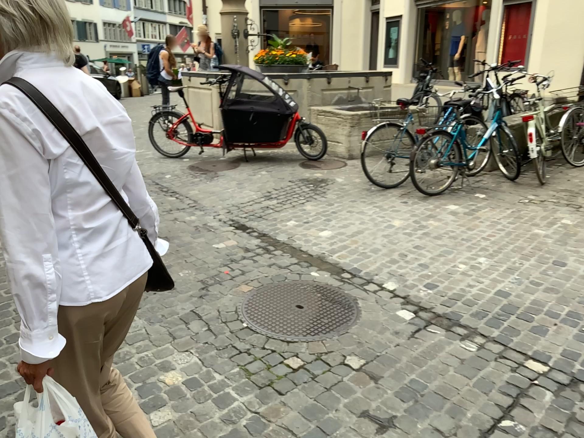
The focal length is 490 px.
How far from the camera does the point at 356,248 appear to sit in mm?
3777

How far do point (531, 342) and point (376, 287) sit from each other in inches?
37.6

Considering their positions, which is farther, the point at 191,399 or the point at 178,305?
the point at 178,305

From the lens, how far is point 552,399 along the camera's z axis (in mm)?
2125

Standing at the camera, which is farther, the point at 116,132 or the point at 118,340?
the point at 118,340

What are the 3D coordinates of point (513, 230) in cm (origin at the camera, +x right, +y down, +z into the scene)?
(186, 9, 399)

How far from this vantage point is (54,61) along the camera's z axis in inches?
43.3

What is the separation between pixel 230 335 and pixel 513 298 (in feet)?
5.73

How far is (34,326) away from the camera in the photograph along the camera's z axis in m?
1.07

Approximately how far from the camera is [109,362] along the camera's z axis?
1.45 metres

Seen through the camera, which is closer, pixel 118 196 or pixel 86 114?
pixel 86 114

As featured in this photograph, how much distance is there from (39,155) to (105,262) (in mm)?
291

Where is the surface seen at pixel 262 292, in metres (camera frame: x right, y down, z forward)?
(-0.16, 0.46, 3.08)

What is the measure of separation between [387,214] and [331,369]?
241cm

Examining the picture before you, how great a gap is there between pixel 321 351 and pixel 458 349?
0.71m

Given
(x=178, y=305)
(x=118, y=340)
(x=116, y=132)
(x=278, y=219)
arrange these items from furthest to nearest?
1. (x=278, y=219)
2. (x=178, y=305)
3. (x=118, y=340)
4. (x=116, y=132)

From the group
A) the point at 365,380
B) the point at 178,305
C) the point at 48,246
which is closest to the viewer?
the point at 48,246

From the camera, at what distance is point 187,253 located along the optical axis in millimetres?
3725

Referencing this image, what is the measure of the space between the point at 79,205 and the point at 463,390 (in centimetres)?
184

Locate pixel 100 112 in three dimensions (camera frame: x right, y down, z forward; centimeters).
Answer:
(-43, -25, 112)

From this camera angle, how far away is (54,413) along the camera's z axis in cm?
114

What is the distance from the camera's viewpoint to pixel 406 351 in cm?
248

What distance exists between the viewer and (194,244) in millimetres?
3912
